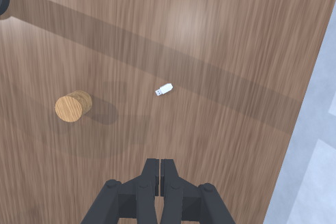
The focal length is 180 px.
**Question:** Along the line the hand is pointing, how far ahead of the fingertips does the cylinder lie? [inches]
**Answer:** about 9 in

**Question:** how much do we shift the wrist sideways to center the fingers on the cylinder
[inches]
**Answer:** left: 7 in

**Question:** Determine the axial distance between the fingertips and the USB stick. [inches]
**Answer:** about 11 in

